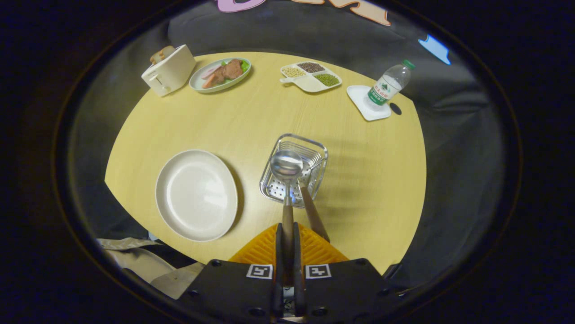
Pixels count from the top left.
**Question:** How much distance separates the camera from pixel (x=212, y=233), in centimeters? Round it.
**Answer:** 24 cm

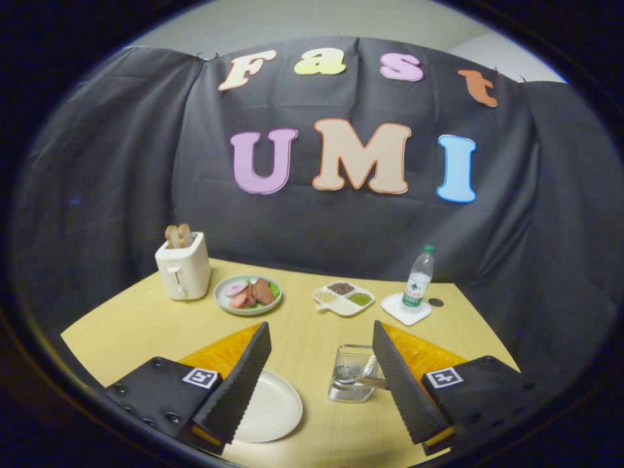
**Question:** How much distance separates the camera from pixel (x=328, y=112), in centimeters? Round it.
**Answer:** 66 cm

